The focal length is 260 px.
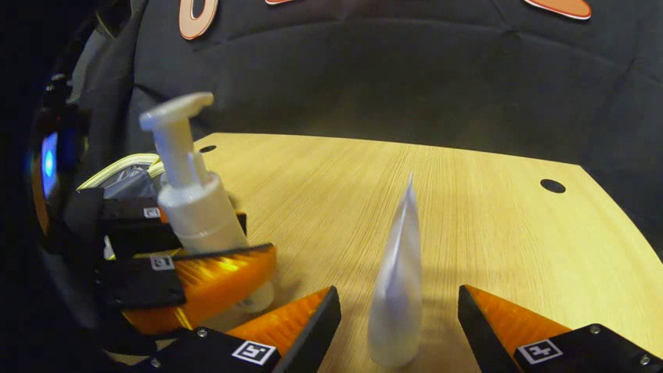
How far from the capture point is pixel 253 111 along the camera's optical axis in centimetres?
64.5

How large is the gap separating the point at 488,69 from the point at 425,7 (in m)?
0.175

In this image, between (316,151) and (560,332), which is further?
(316,151)

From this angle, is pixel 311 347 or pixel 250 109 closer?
pixel 311 347

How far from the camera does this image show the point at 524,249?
22.4 cm

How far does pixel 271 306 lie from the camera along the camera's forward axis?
22.0 centimetres

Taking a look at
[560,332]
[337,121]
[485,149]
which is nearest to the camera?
[560,332]

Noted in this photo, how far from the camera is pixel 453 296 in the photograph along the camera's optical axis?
0.199 m

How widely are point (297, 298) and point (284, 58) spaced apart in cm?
52.5

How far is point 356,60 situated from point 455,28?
204 millimetres

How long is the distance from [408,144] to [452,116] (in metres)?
0.124

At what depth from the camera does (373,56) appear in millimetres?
422

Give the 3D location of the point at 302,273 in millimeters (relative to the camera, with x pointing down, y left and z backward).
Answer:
(105, 36, -258)

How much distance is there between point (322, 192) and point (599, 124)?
0.582m

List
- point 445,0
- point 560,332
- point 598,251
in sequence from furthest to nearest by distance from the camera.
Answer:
point 445,0, point 598,251, point 560,332

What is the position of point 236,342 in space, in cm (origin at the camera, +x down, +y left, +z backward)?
(7.1, 4.6, -8.0)

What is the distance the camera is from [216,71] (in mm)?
588

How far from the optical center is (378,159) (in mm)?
481

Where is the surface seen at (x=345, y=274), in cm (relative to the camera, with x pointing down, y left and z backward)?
(10.4, -1.1, -25.0)

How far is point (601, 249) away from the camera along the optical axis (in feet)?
0.563

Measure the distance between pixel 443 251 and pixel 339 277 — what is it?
0.121 meters

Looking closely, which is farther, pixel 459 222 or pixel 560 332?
pixel 459 222

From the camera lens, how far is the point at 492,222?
278 millimetres
